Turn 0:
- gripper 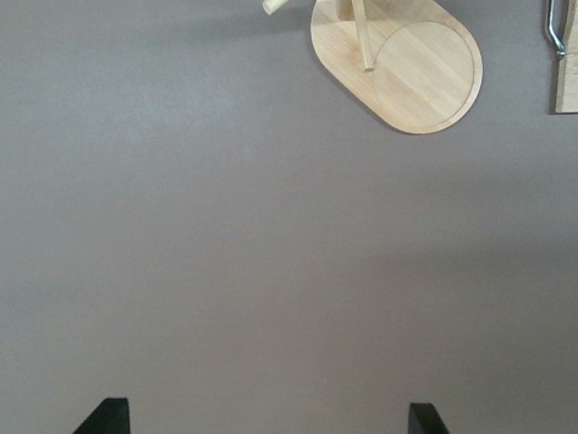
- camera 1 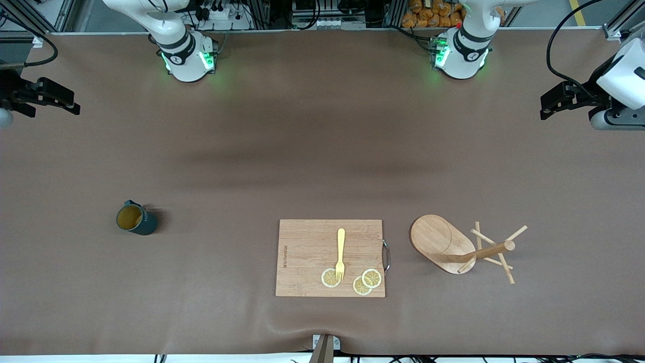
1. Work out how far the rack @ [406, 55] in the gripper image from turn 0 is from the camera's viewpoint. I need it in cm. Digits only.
56.2
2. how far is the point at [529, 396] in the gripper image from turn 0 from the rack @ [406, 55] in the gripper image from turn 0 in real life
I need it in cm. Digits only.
48.8
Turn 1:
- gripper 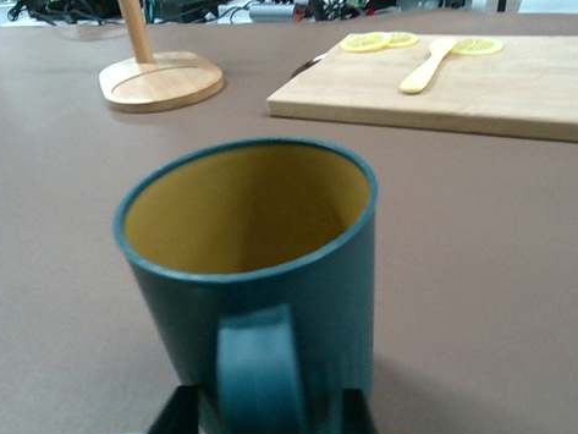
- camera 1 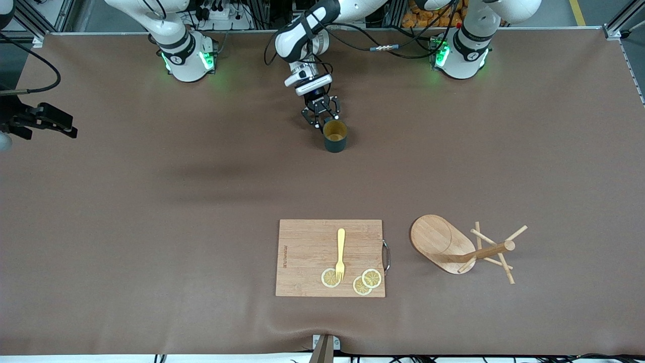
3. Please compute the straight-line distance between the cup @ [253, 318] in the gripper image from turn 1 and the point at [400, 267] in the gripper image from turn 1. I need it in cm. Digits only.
15.5
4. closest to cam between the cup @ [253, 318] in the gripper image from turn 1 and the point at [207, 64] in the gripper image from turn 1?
cup @ [253, 318] in the gripper image from turn 1
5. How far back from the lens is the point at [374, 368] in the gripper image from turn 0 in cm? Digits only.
64.3
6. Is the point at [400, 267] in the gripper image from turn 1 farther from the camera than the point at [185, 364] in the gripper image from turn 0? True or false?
false
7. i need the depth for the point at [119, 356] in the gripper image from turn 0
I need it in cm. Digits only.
66.5
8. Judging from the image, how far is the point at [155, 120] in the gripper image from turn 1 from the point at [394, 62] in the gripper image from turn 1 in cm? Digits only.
25.5
